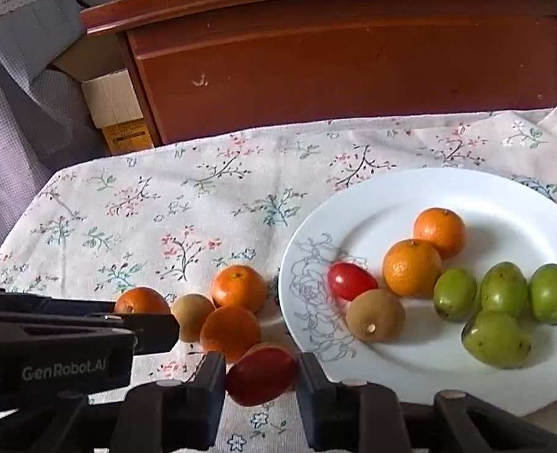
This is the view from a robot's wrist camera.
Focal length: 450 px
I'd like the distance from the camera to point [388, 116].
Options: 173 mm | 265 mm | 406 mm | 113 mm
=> 406 mm
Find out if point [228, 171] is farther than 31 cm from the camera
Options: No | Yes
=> Yes
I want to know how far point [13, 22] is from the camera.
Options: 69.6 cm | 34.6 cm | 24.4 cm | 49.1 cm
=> 49.1 cm
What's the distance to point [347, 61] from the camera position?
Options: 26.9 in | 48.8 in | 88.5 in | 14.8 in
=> 14.8 in
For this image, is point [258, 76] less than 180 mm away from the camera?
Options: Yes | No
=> No
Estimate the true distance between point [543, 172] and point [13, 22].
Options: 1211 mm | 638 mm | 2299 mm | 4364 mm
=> 638 mm
